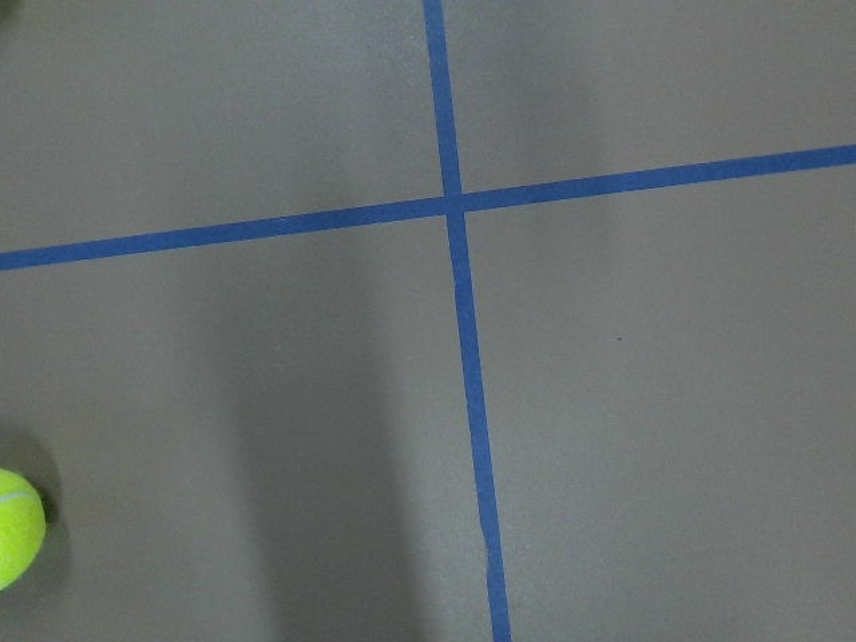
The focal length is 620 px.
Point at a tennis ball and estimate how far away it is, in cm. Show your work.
Location: (22, 511)
Opposite edges: (22, 478), (22, 573)
Span in pixels = 573 − 478 = 95 px
Real span ≈ 4.9 cm
Distance from the camera = focal length × real span ÷ span in pixels = 620 × 4.9 ÷ 95 = 32.0 cm
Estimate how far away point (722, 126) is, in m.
0.330
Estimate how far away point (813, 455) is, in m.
0.335
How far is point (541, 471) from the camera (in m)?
0.343
